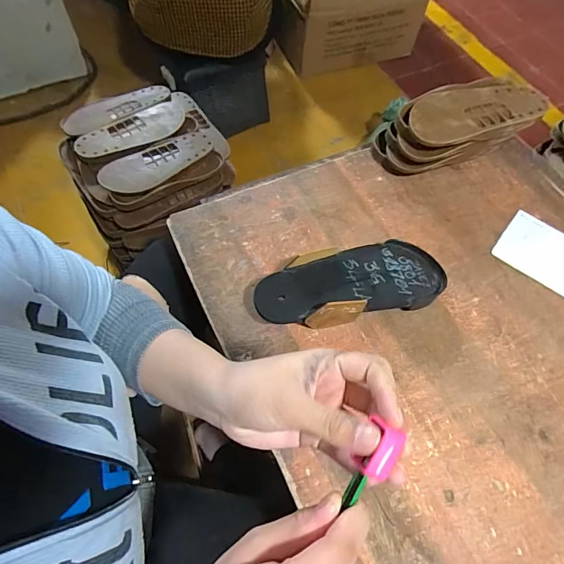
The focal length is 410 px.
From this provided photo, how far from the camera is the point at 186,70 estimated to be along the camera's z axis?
1.190 m

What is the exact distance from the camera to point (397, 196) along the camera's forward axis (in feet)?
2.034

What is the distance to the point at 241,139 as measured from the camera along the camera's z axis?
54.35 inches

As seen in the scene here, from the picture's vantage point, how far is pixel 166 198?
2.731ft

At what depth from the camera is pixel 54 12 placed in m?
1.290

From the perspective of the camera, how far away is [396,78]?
169.7 cm

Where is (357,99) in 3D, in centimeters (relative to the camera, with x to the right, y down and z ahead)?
(29.6, -71.8, 159.9)

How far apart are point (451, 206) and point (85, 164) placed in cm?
69.2

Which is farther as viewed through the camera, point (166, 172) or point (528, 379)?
point (166, 172)

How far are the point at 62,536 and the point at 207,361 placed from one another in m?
0.132

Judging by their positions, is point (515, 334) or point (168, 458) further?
point (168, 458)

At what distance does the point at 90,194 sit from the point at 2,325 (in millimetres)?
638

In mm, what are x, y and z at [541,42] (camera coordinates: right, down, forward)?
(1198, -1106, 1883)

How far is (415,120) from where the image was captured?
0.590 metres

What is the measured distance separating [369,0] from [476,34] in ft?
2.661

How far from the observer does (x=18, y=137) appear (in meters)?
1.394

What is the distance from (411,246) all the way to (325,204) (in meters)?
0.143

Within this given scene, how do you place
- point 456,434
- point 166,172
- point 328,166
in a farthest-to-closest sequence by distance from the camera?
point 166,172, point 328,166, point 456,434

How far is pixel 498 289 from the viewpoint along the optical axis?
0.548 m

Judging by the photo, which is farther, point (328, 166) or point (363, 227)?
point (328, 166)

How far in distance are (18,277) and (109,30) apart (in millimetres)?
1785

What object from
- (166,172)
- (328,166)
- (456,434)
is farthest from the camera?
(166,172)

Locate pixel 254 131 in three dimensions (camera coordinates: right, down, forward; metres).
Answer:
(-0.095, -0.523, 1.411)
